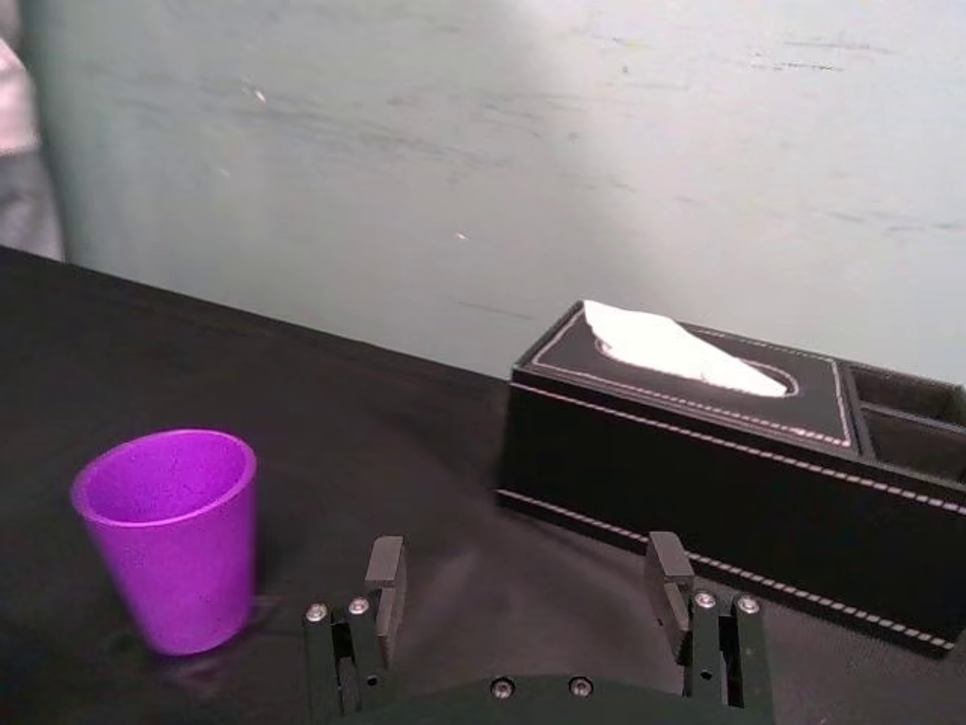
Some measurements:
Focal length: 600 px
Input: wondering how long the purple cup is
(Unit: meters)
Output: 0.097 meters
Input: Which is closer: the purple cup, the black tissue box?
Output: The purple cup
